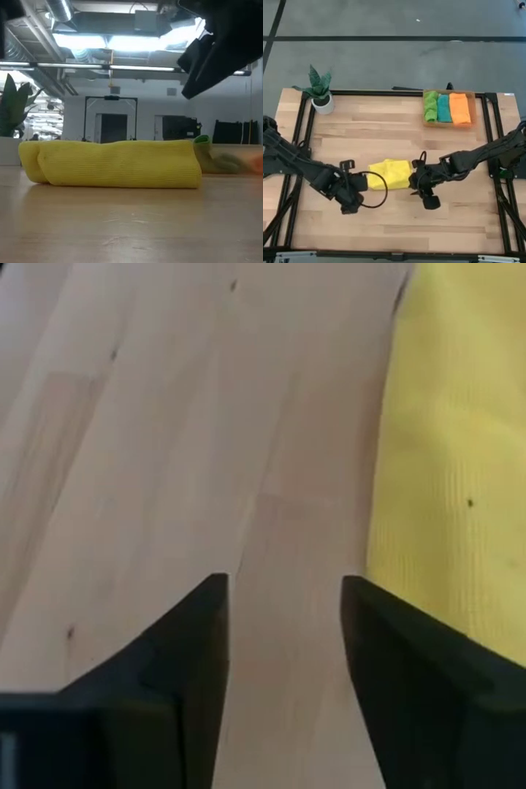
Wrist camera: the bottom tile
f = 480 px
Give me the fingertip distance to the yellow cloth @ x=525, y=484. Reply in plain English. The yellow cloth @ x=525, y=484 is 11.9 cm away.
